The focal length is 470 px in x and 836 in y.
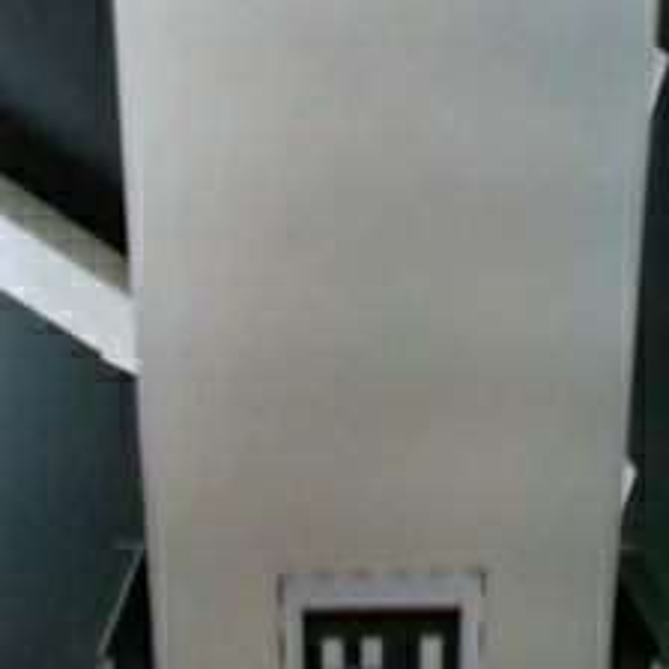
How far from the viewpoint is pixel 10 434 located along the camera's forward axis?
0.882 ft

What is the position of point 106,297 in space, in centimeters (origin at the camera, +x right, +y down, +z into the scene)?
(-11.2, -0.9, 22.8)

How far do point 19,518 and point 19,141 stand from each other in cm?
12.4

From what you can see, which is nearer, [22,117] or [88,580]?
[22,117]

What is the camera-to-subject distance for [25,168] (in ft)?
0.81

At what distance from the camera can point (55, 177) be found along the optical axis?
0.812 feet

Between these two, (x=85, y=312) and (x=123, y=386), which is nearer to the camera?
(x=85, y=312)

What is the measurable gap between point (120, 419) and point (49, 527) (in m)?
0.06

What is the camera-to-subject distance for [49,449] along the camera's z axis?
27.1 cm

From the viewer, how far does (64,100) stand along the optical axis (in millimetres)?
241

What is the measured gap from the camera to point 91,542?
0.28 meters

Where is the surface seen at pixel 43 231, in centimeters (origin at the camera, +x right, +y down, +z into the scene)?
(-14.5, -2.7, 23.2)

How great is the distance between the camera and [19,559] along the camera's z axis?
28.1cm

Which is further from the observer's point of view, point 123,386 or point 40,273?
point 123,386

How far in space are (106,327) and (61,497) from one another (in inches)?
3.42

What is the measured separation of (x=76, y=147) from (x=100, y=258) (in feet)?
0.12

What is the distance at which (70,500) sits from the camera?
276 mm
